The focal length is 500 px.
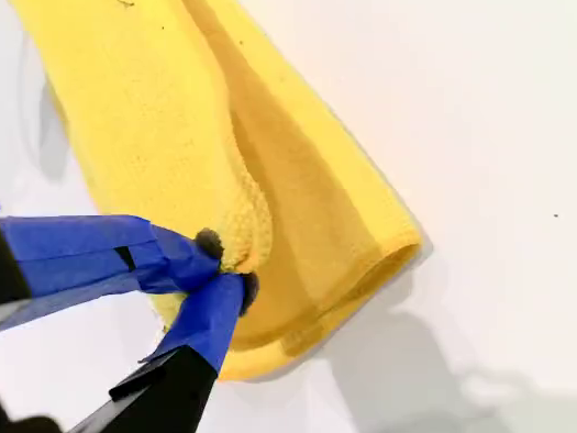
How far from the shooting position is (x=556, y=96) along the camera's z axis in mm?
143

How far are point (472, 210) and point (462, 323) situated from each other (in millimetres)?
35

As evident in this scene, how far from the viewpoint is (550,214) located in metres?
0.14

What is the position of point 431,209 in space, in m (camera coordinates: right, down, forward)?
(0.046, -0.002, 0.160)

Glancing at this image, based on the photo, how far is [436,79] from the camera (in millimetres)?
158

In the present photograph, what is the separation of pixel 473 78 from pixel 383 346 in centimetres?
9.1

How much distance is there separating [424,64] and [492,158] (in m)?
0.04

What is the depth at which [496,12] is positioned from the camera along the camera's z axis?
0.15 metres

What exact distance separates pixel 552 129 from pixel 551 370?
0.07m

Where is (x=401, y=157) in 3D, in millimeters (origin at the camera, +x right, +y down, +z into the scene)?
(37, -19, 164)

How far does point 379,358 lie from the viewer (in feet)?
0.56

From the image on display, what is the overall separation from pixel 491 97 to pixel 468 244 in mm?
45

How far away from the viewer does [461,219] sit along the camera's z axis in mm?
156

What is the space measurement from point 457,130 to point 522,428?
9.1cm

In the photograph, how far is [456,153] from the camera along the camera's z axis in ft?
0.51

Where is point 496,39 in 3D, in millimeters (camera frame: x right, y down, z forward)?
(61, -52, 150)

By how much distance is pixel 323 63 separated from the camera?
0.18m

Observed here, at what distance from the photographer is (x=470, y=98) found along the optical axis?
154mm
